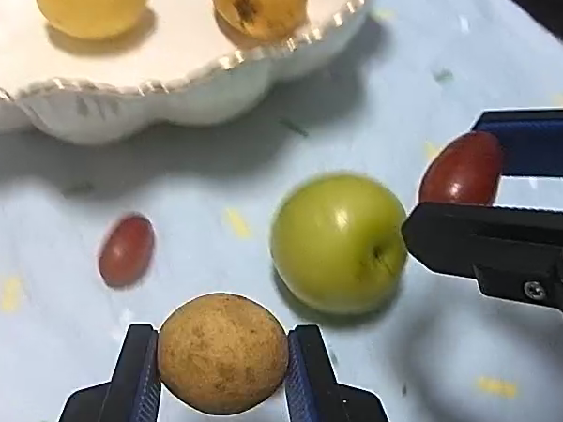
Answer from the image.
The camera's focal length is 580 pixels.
The tan fruit located at (220, 352) is roughly 25 mm across.
The tan fruit located at (220, 352) lies at roughly 105 mm from the camera.
In camera coordinates, the green apple located at (335, 233) has a depth of 176 mm.
